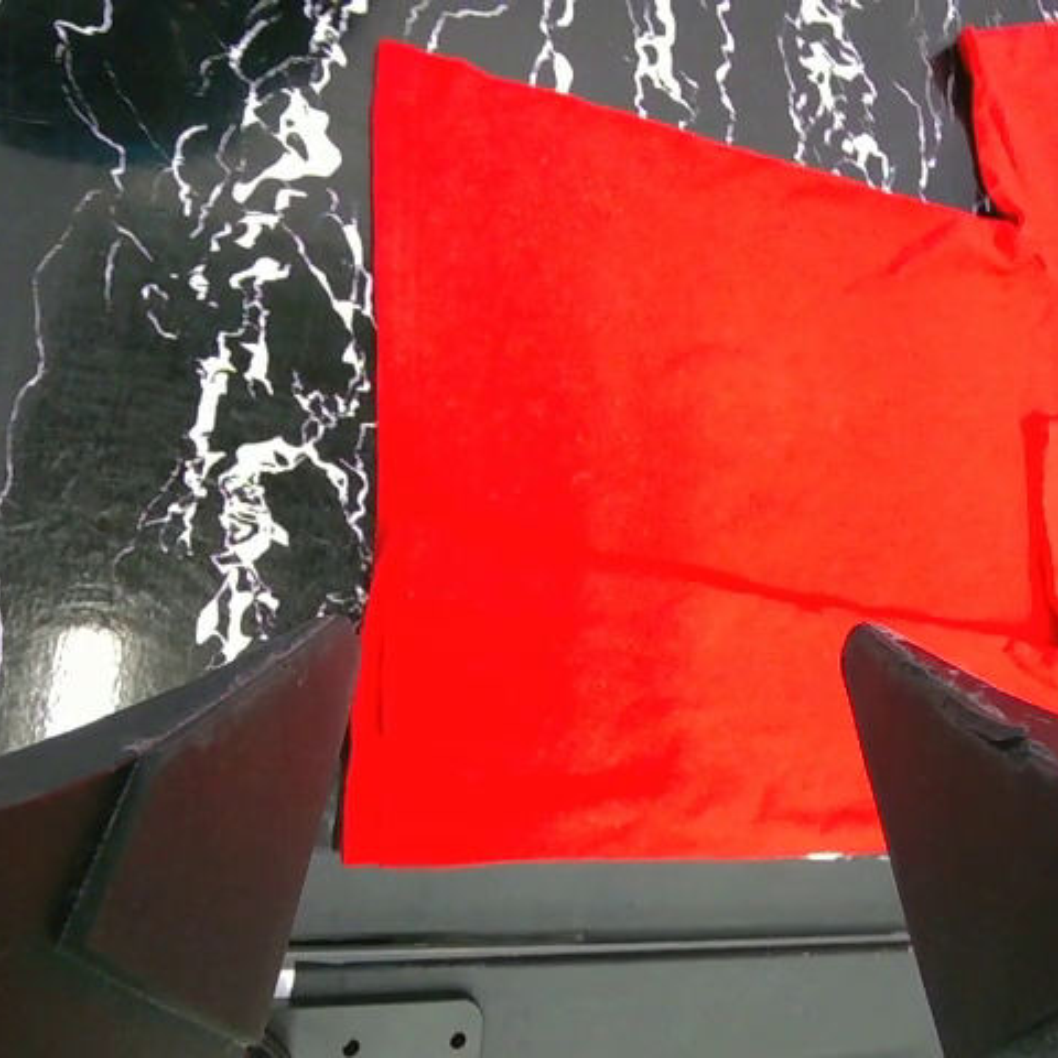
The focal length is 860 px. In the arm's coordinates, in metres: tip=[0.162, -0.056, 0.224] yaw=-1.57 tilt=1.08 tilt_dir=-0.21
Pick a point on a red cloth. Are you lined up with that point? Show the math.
Red cloth: pixel (724, 406)
Going straight down, the gripper lands at: (407, 666)
Gap right in the picture: about 0.146 m
Gap up in the picture: about 0.129 m
Picture right, in the arm's axes = (cos(yaw), sin(yaw)) = (cos(-1.57), sin(-1.57)) = (0.001, -1.000)
Picture up, in the arm's axes = (-sin(yaw), cos(yaw)) = (1.000, 0.001)
Move = gap right * picture right + gap up * picture up = 0.146 * (0.001, -1.000) + 0.129 * (1.000, 0.001) = (0.129, -0.146) m
Target = tip + move = (0.162, -0.056) + (0.129, -0.146) = (0.291, -0.202) m
Length of the move = sqrt(0.129^2 + (-0.146)^2) = 0.195 m
Lined up (within 0.02 m)? 0.195 >= 0.02, so no
